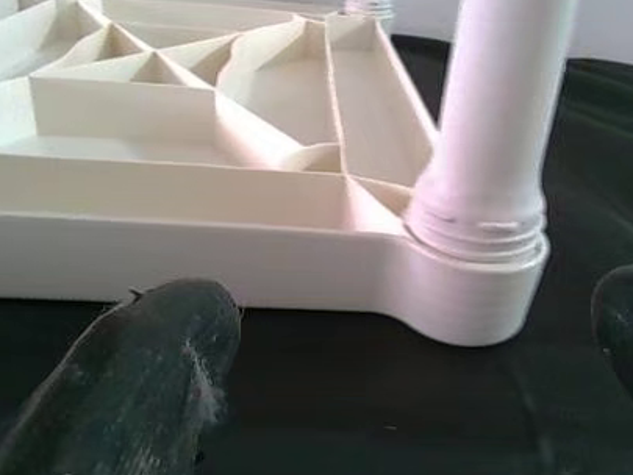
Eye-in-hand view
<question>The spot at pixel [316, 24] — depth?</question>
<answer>Its depth is about 21.9 in.</answer>
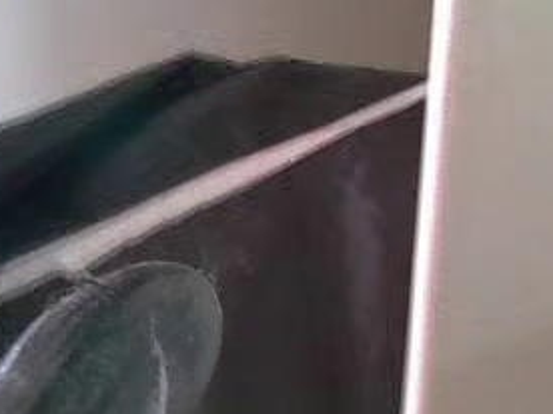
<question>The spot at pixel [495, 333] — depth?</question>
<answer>Its depth is about 3.7 in.</answer>
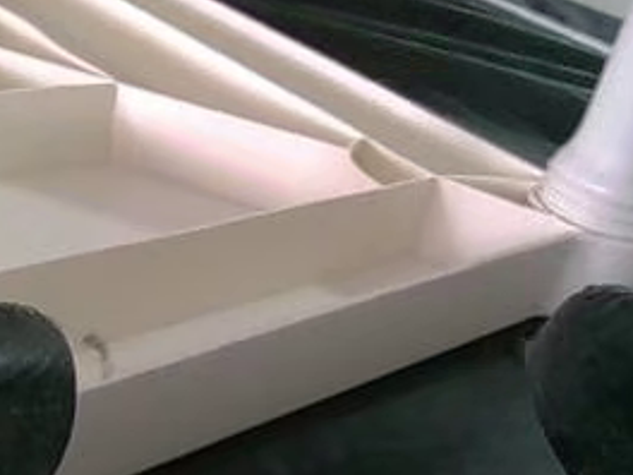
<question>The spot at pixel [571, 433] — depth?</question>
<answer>Its depth is about 3.8 in.</answer>
